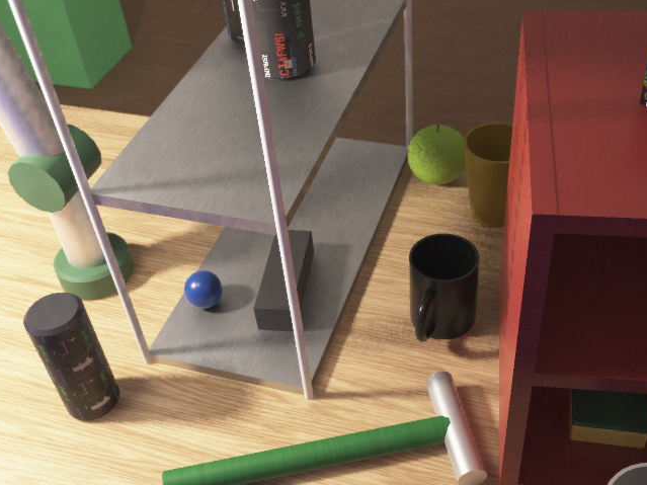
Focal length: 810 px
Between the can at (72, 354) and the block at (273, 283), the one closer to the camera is the can.
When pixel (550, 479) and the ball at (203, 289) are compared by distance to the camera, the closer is pixel (550, 479).
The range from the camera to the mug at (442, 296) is 79cm.
